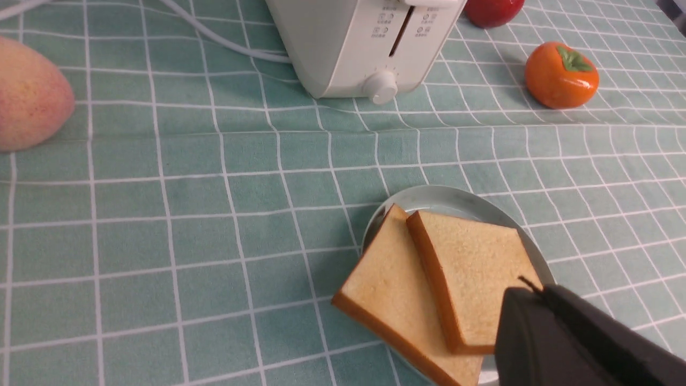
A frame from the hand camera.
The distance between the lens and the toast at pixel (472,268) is 0.37 meters.
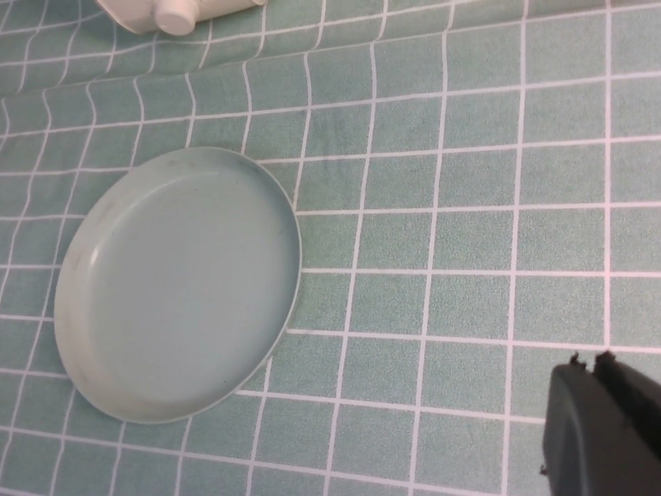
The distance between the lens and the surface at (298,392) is 0.38 meters.
